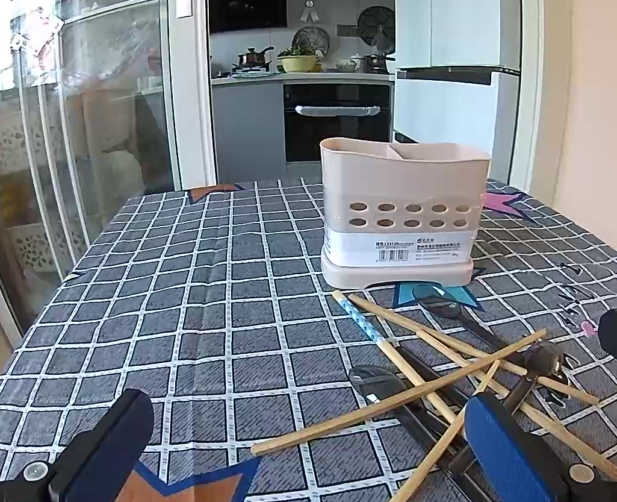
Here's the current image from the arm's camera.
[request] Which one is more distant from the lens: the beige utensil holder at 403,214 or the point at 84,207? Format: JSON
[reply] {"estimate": "point at 84,207"}
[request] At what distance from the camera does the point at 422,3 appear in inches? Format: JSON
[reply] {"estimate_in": 40.7}
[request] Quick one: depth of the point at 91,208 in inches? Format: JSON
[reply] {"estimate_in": 28.0}
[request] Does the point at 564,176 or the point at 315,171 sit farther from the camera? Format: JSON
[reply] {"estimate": "point at 315,171"}
